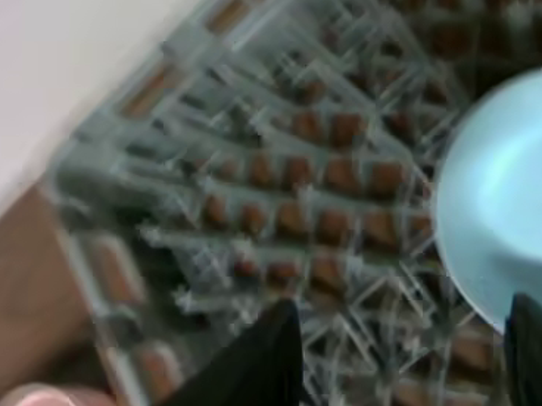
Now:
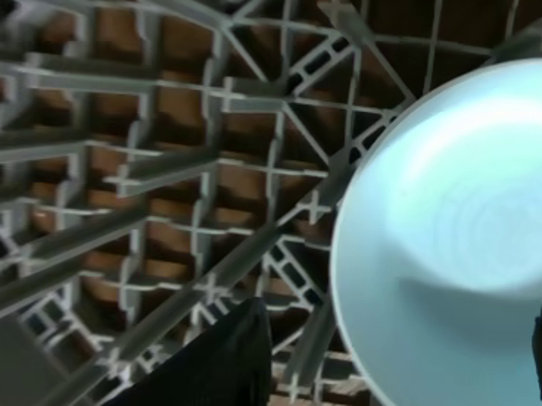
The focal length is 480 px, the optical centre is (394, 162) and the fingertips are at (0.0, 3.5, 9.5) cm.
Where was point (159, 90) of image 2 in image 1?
[330, 164]
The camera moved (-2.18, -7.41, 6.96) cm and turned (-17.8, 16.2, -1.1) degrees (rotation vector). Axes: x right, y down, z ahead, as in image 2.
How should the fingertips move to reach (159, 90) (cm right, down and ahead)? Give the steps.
Match in image 1: (330, 164)
Lens distortion: small
With the camera's turn undone = (330, 164) rotated by (17.8, -16.2, 1.1) degrees = (175, -1)
Parallax in y = -1 - 90 = -91 px
Pixels from centre = -1 - 162 = -163 px
Depth = (focal length · move down - pixels from centre · move ahead) / parallax = (480 · (-7.41) - (-163) · 6.96) / (-91) = (-3556.8 - (-1134.48)) / (-91) = -2422.32 / (-91) = 26.6 cm
Right of the camera ≈ -13.2 cm
Down from the camera ≈ -4.1 cm
From the fingertips = (right, down, depth) - fingertips = (-13.2, -4.1, 26.6) - (0.0, 3.5, 9.5) = (-13.2, -7.6, 17.1) cm
Between the fingers? no
